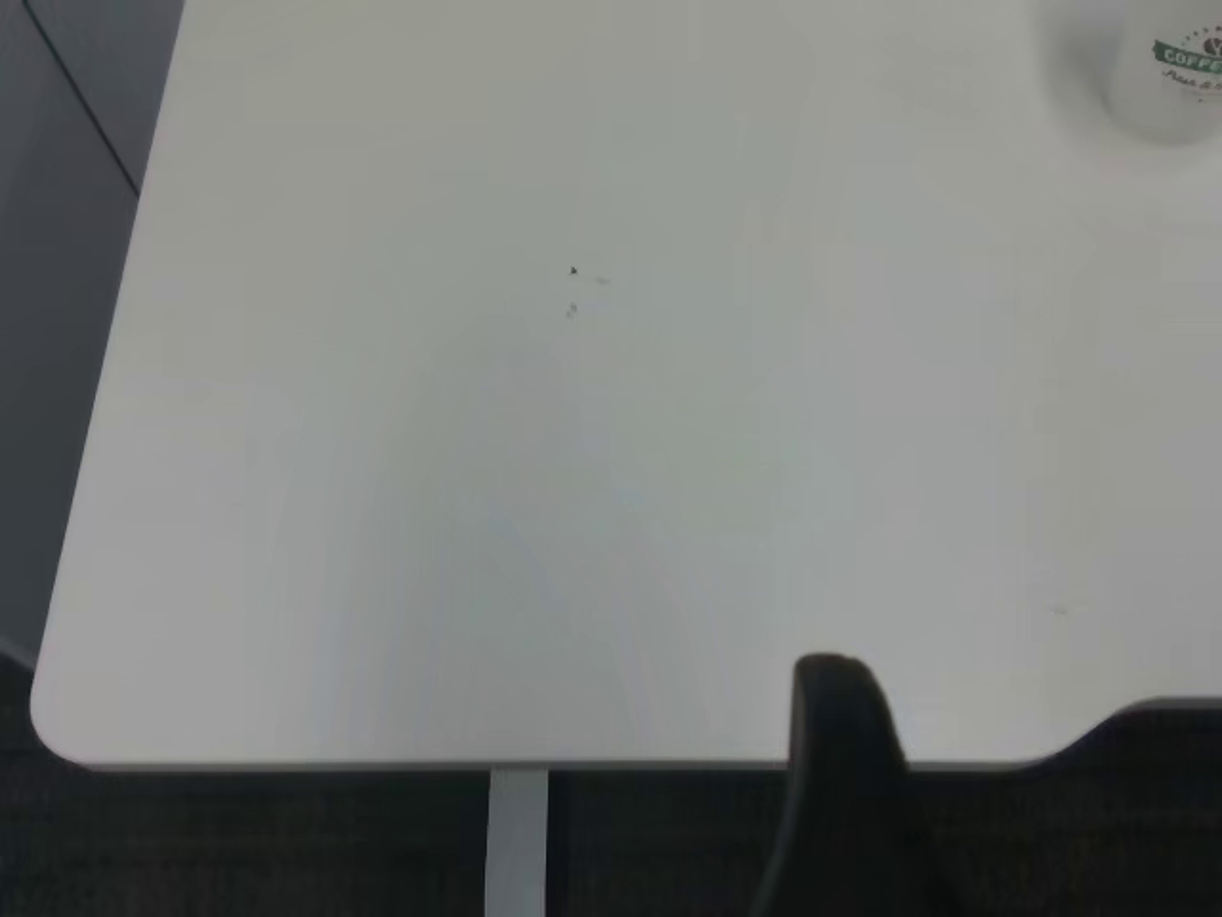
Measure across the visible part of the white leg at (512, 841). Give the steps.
Actual size ≈ 6.4 cm
Endpoints: (488, 841), (547, 843)
Size in pixels = sqrt((547 - 488)^2 + (843 - 841)^2) = 59 px
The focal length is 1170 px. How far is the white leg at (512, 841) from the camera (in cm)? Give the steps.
Distance = focal length * actual size / size in pixels = 1170 * 6.4 / 59 = 126.9 cm
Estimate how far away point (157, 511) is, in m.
0.516
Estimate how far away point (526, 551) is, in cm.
50.1
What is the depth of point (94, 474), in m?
0.525
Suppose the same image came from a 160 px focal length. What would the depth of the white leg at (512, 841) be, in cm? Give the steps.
Distance = focal length * actual size / size in pixels = 160 * 6.4 / 59 = 17.4 cm
